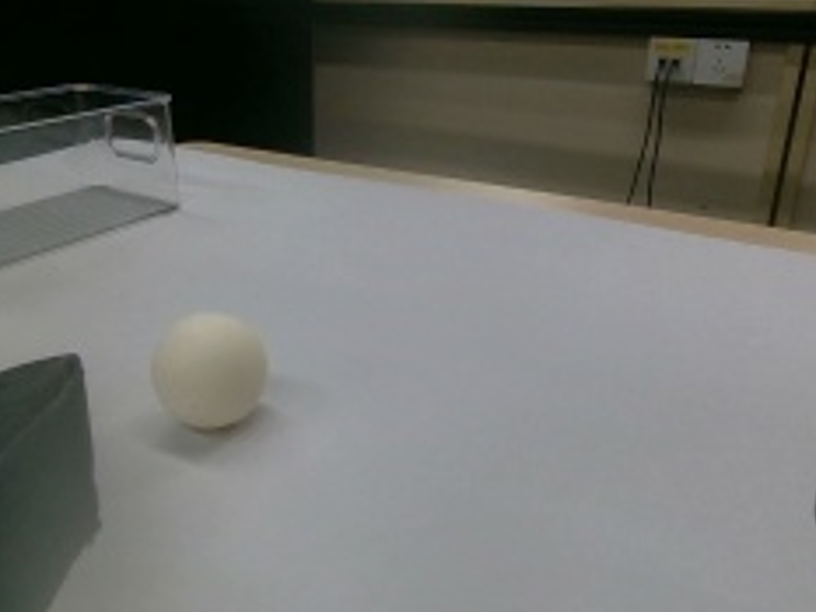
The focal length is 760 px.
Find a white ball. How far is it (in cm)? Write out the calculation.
Position in the image: (211, 354)
Endpoints: (161, 347), (262, 397)
Size in the image = √((262 - 161)² + (397 - 347)²) = 113 px
Physical size ≈ 3.7 cm
Depth = focal length × physical size / size in the image = 760 × 3.7 / 113 = 24.9 cm
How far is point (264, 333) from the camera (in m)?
0.338
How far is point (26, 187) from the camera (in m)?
0.410
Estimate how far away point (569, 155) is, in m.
1.596
